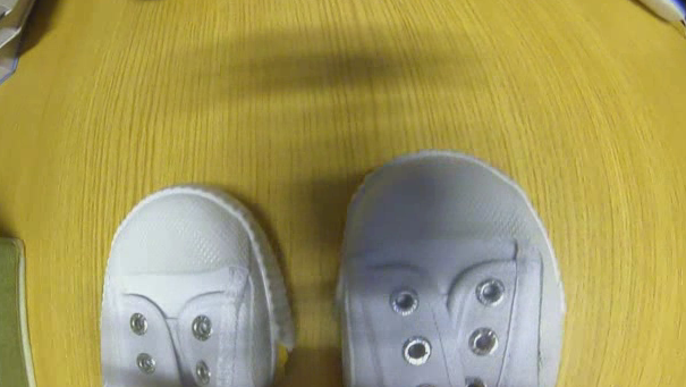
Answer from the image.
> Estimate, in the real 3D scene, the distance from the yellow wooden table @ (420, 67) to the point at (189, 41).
0.149 m
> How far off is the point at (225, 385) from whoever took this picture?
0.107 m
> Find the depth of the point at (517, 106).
0.175 m
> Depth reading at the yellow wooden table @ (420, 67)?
0.190 m
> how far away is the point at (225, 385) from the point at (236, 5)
0.261 m
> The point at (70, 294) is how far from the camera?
0.183 m
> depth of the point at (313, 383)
0.155 m
